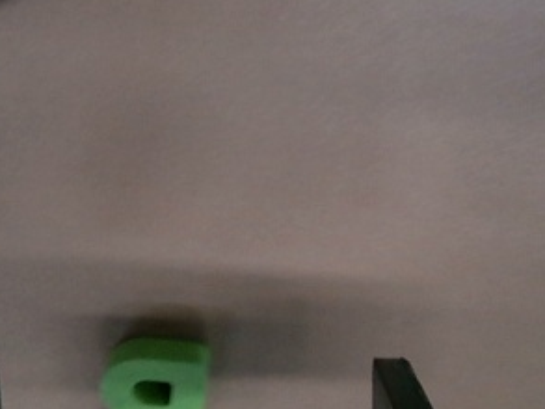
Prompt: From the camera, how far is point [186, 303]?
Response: Point [186, 303] sits about 17.7 centimeters away.

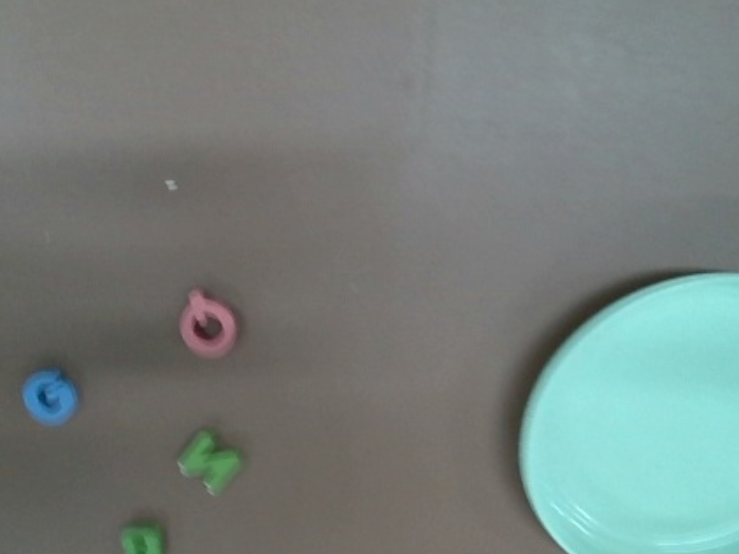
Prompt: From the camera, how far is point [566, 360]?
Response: Point [566, 360] sits about 38.9 centimeters away.

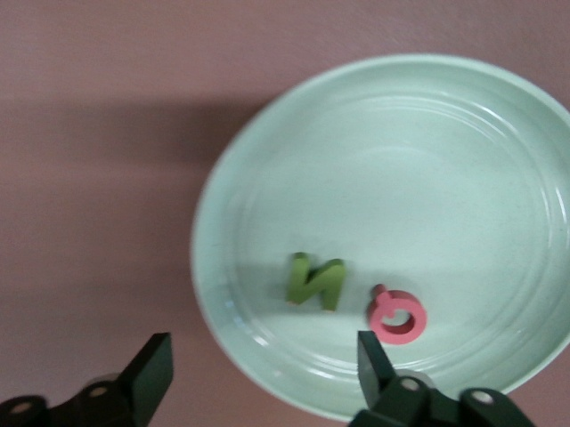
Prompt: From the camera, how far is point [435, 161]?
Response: Point [435, 161] sits about 17.0 centimeters away.

